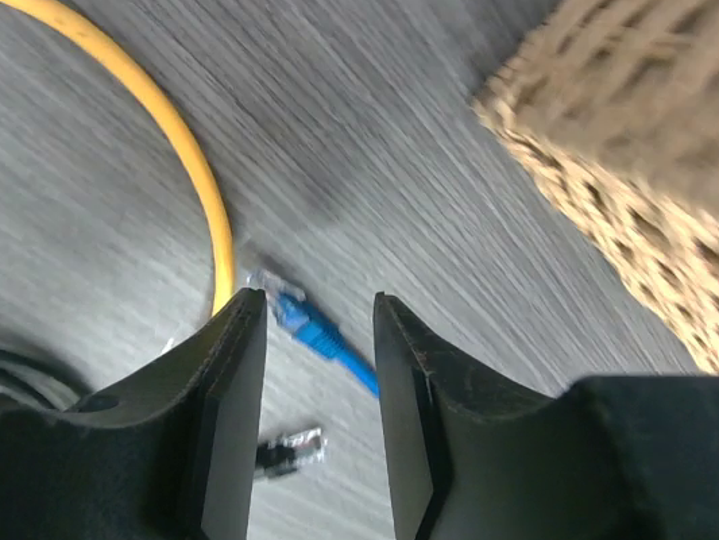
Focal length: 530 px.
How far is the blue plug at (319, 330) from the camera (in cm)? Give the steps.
Real size ≈ 1.2 cm
Endpoints: (305, 345), (330, 320)
Size in pixels = √((330 − 305)² + (345 − 320)²) = 35 px
Depth = focal length × real size ÷ size in pixels = 530 × 1.2 ÷ 35 = 18.2 cm
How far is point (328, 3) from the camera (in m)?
0.143
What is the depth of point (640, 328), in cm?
23.2
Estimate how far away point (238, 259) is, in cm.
17.0
